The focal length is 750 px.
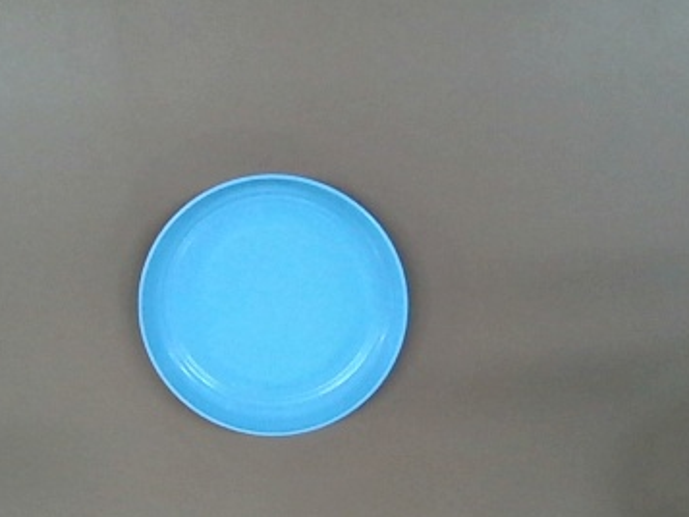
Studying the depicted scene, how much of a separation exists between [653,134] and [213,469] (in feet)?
1.39

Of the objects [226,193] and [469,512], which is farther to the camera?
[469,512]

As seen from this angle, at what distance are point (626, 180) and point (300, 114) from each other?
0.810ft

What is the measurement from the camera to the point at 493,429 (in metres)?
0.60

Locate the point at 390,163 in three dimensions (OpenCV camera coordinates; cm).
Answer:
(3.3, -7.0, 56.1)

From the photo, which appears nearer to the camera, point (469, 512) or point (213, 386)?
point (213, 386)

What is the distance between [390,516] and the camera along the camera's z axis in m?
0.61

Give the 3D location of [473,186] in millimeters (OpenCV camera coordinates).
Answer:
(94, -53, 568)

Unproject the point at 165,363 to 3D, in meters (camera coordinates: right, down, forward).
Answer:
(-0.137, 0.080, 0.558)

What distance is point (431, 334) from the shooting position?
58.5 centimetres

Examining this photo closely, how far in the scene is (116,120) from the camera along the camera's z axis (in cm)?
54.0

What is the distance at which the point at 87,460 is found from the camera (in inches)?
22.86

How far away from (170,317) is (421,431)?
21.8cm

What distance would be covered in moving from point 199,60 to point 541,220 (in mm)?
279

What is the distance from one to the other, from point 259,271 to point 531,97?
0.23 m

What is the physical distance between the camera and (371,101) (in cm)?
55.3

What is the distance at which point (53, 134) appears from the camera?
53.8 cm

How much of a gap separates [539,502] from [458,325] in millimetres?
167

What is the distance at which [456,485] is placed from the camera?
60.7 cm

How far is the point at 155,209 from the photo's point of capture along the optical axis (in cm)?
55.3

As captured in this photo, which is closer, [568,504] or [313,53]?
[313,53]
